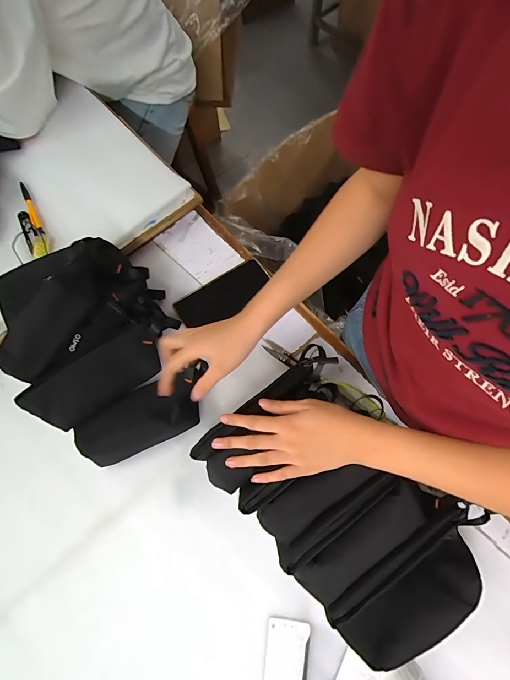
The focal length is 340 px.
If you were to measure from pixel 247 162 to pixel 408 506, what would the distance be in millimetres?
1629

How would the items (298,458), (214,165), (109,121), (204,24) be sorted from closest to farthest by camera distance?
(298,458)
(109,121)
(204,24)
(214,165)

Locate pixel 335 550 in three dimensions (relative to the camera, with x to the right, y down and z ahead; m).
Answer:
(0.090, 0.237, 0.382)

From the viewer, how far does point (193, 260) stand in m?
0.608

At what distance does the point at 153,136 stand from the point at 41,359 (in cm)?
63.9

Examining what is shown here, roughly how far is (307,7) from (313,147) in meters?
1.328

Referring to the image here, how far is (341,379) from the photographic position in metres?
0.540

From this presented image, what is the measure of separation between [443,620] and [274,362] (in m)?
0.372

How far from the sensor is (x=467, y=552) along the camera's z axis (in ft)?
1.348

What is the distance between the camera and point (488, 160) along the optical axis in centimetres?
17.6

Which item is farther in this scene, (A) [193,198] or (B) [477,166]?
(A) [193,198]

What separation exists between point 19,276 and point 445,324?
530 millimetres

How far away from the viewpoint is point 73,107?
0.660 m

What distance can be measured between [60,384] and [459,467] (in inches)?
18.94

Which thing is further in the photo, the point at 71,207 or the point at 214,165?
the point at 214,165

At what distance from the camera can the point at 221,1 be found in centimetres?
96.3

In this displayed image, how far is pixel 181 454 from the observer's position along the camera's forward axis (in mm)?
488

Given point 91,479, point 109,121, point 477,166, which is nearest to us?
point 477,166

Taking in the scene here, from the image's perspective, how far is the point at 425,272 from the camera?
9.39 inches

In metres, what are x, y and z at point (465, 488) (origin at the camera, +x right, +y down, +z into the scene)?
(0.191, 0.135, 0.308)

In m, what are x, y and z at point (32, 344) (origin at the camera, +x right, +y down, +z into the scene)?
(-0.289, 0.006, 0.440)

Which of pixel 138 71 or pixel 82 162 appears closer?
pixel 82 162

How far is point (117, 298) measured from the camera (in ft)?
1.585
